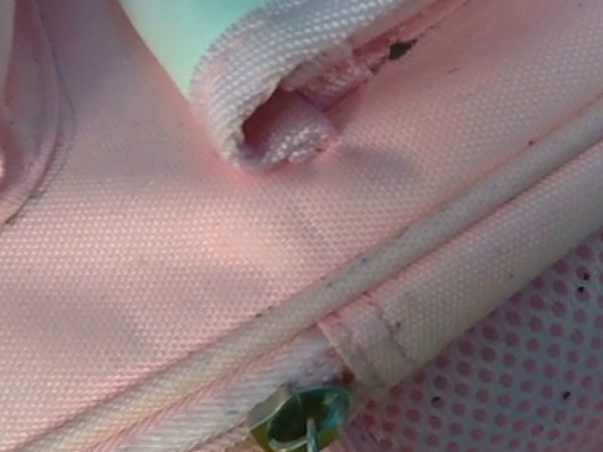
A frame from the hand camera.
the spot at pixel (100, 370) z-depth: 8.6 centimeters.
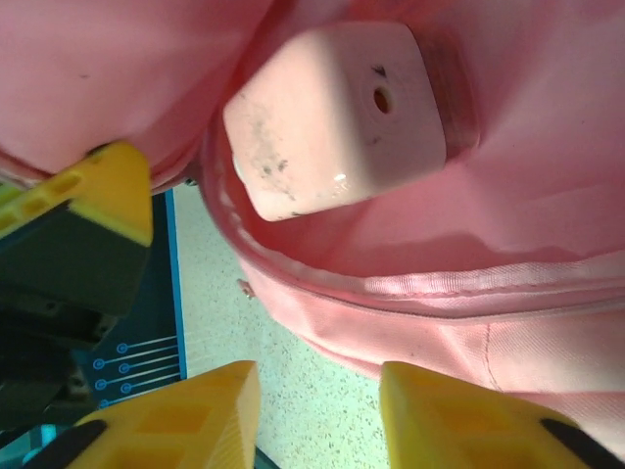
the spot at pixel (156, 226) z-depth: 72.0 centimeters.
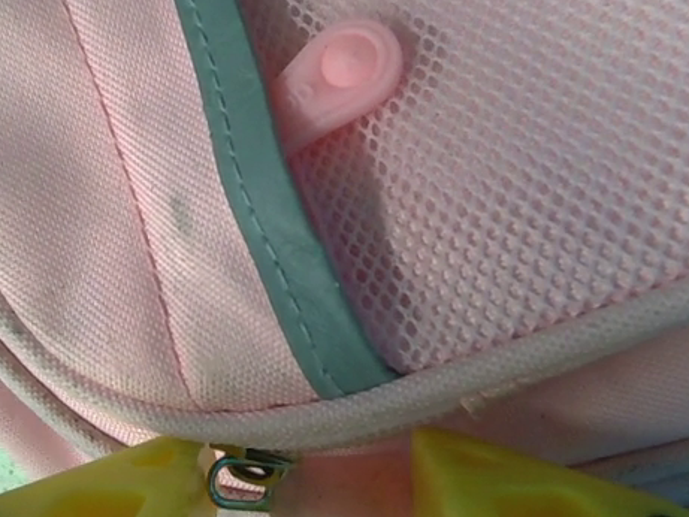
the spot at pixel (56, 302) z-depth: 8.0 centimeters.
